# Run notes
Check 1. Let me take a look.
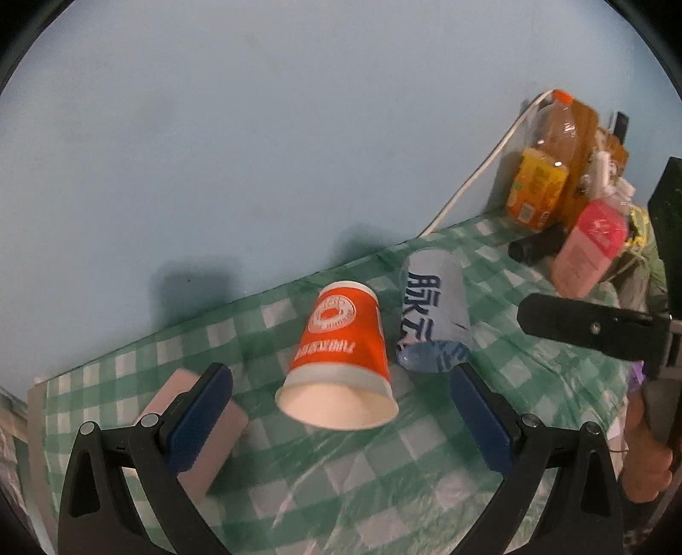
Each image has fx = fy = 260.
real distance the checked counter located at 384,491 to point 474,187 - 403 mm
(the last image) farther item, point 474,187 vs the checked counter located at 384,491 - point 474,187
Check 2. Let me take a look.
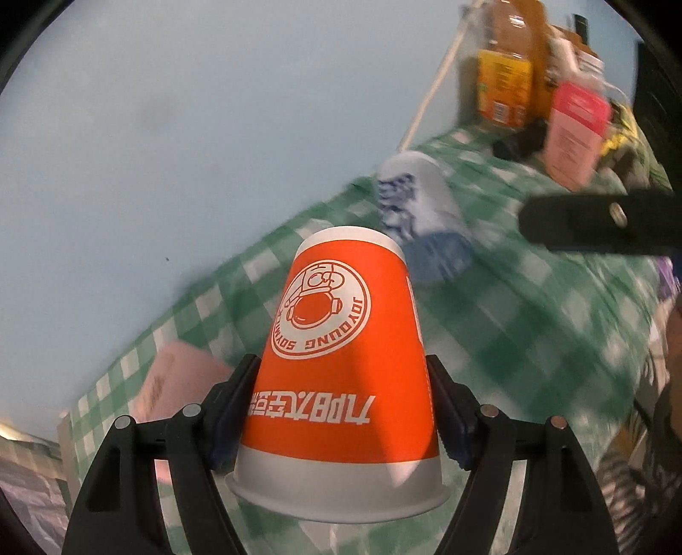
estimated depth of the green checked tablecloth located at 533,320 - 168 mm
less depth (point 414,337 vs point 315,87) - point 414,337
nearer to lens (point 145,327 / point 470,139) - point 145,327
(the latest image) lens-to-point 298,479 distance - 54 mm
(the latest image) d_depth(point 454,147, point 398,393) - 230 mm
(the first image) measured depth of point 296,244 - 279 mm
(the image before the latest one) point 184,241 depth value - 209 mm
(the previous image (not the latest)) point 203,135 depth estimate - 155 mm
